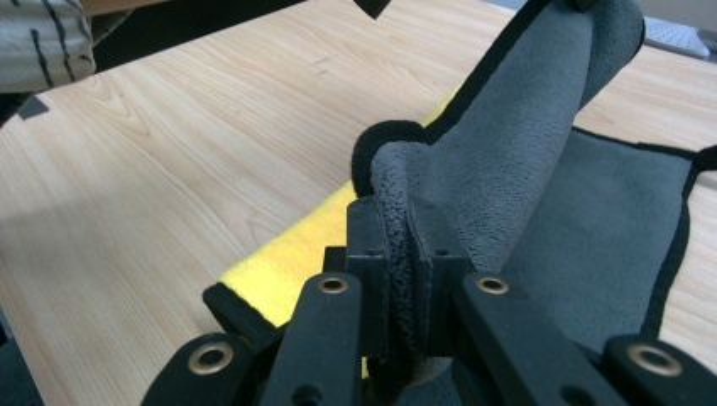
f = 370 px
In this image, is the surface at (415, 323) over 0.06 meters away from the camera?
Yes
Say the depth of the surface at (388, 98). Report lengths in meters. Leave out the unit.
0.34
At what distance from the camera does the surface at (437, 181) appear in meters? Leave out the unit.
0.13
camera to the surface at (531, 229) longer than camera to the surface at (511, 215)?
Yes
Find the distance between the surface at (547, 139) and the camera. Report lengths in meters. Leave out the unit.
0.16
I'd like the distance from the camera to the surface at (203, 92). Report lengths in meters. Leave out the unit.
0.35
